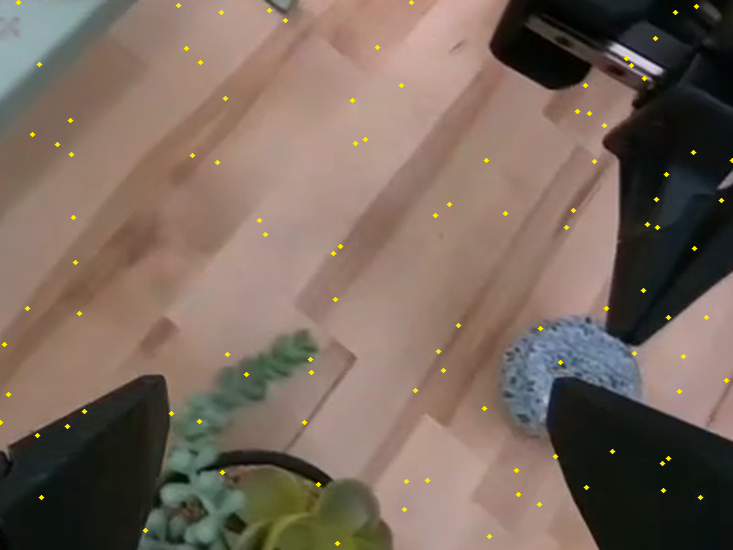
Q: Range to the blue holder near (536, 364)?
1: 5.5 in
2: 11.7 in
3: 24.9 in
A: 2: 11.7 in
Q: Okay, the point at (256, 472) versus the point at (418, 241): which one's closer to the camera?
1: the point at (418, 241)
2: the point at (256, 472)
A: 2: the point at (256, 472)
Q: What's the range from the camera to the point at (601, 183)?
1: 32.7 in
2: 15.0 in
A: 2: 15.0 in
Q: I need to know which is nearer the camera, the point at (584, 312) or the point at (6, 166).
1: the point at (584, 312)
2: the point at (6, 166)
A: 2: the point at (6, 166)
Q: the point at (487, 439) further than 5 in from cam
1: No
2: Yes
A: 2: Yes
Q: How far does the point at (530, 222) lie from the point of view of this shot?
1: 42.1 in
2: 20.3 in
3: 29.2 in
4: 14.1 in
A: 4: 14.1 in
